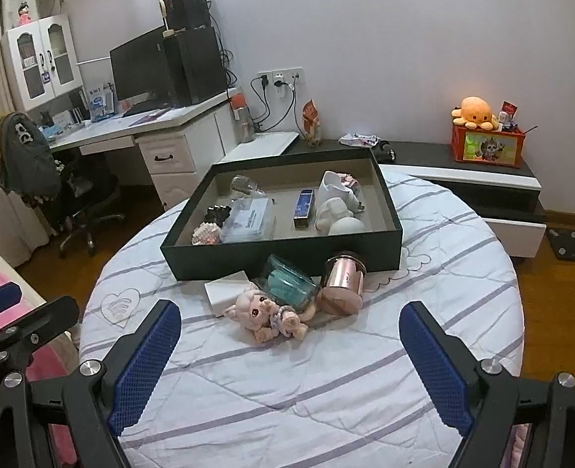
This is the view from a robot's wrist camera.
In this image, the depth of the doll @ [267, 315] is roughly 0.28 m.
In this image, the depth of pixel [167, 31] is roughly 1.09 m.
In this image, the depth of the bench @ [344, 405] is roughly 0.21 m.
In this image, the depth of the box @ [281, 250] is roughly 0.32 m.
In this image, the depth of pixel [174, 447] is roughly 0.19 m.
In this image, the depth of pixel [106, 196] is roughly 1.85 m.
